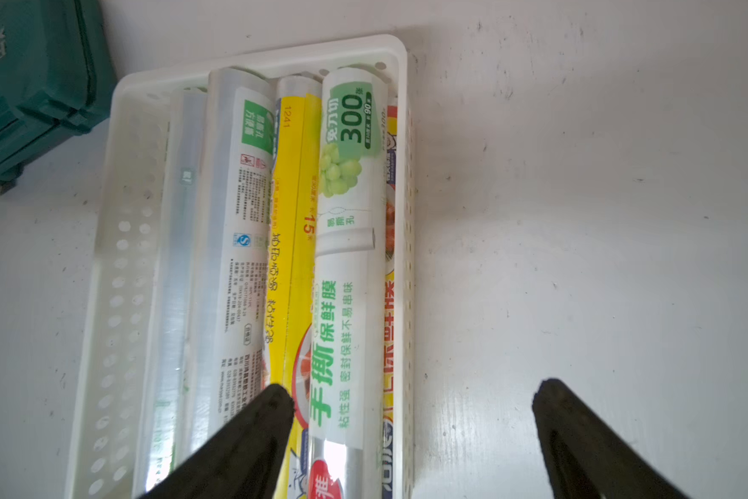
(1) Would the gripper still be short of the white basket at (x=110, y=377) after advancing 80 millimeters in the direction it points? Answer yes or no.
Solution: Yes.
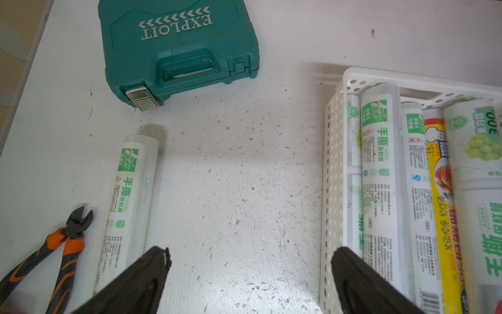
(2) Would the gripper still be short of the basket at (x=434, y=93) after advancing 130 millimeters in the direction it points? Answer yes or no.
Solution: Yes.
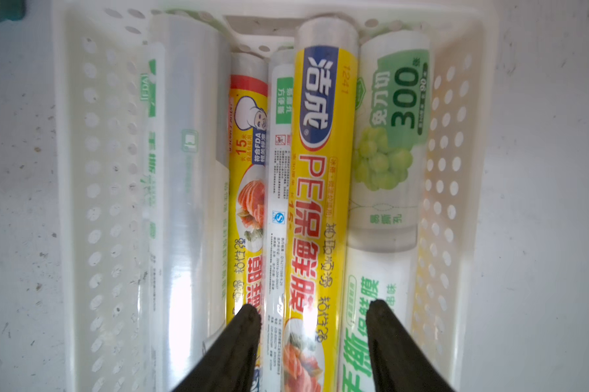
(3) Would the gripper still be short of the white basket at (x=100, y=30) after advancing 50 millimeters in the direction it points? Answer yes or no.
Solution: Yes.
